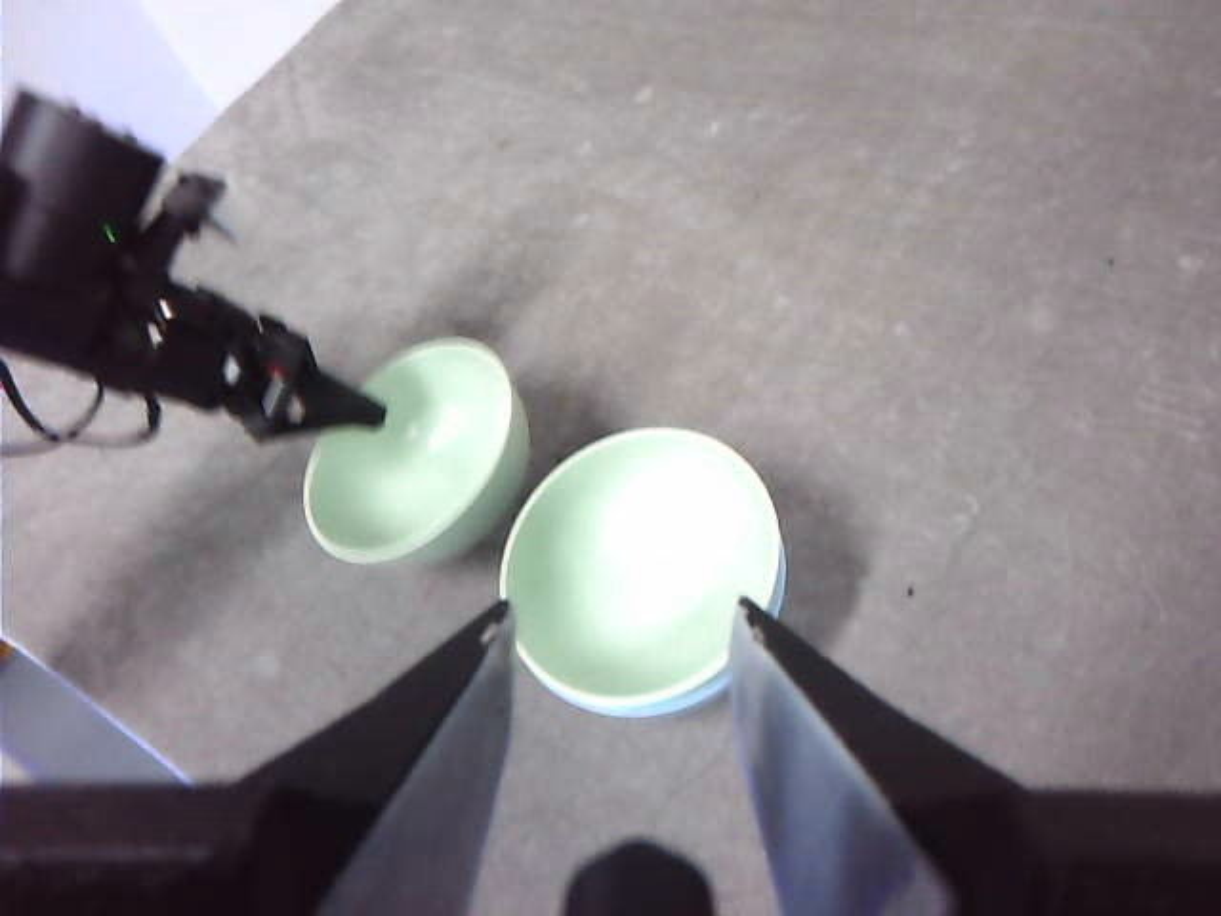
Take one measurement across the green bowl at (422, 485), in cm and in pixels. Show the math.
Real size: about 13.8 cm
Opposite edges: (331, 552), (507, 377)
Apparent size = sqrt((507 - 331)^2 + (552 - 377)^2) = 248 px
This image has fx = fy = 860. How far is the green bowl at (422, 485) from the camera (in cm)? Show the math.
Depth = focal length * real size / apparent size = 860 * 13.8 / 248 = 47.9 cm
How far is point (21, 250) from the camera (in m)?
0.353
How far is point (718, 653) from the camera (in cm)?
39.6
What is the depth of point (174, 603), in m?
0.539
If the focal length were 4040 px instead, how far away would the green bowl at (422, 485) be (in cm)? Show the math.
Depth = focal length * real size / apparent size = 4040 * 13.8 / 248 = 224.8 cm
